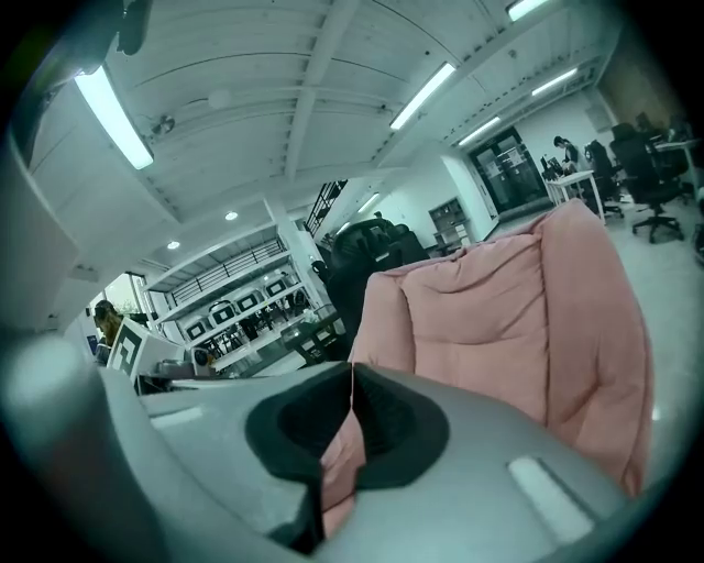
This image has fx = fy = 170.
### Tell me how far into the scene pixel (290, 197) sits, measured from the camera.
3.63 meters.

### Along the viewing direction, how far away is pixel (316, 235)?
It's roughly 4.58 meters from the lens.

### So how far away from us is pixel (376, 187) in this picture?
Its depth is about 4.76 meters.

